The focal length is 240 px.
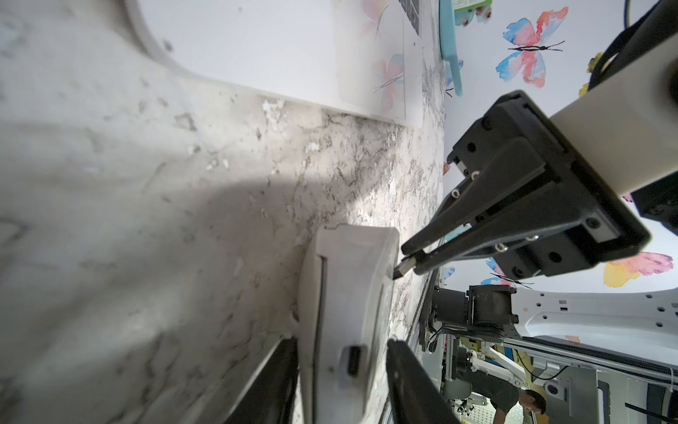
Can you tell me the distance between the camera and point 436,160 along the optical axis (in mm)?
530

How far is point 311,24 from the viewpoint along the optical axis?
99mm

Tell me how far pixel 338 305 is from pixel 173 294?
0.048 meters

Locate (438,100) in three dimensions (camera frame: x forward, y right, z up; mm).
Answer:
(511, 208, 232)

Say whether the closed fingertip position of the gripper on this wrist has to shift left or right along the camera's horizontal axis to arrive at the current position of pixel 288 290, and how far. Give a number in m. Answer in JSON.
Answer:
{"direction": "left", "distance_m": 0.024}

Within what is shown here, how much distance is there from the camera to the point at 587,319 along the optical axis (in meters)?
0.323

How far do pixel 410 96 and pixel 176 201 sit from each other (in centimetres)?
24.9

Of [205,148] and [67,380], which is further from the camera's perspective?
[205,148]

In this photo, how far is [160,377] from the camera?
0.063 metres

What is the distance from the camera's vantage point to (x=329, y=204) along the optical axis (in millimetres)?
135

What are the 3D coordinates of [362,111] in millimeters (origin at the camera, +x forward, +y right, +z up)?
(147, 13, 60)

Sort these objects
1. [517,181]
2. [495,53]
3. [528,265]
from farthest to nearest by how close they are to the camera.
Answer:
[495,53] > [528,265] > [517,181]

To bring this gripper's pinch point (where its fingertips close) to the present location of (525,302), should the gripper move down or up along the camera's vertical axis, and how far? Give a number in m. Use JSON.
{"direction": "down", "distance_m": 0.079}

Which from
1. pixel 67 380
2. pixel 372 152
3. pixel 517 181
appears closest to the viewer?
pixel 67 380

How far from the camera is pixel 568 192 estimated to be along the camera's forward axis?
0.332 feet

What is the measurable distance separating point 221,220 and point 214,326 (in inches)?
1.26

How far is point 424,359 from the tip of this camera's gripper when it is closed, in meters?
0.462

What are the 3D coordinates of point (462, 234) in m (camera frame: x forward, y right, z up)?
(0.114, 0.058, -0.008)

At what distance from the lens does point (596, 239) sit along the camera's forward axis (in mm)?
115

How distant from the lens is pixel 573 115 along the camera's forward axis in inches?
4.54

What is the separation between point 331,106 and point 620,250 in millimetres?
148

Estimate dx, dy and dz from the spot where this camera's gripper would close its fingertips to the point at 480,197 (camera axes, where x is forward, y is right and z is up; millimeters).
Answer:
(14, 63, 59)

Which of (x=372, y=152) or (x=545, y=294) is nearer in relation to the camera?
(x=372, y=152)

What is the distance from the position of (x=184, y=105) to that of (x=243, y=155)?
0.071ft

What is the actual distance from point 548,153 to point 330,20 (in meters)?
0.115

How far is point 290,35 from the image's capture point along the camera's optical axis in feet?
0.288

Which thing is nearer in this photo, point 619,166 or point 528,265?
point 619,166
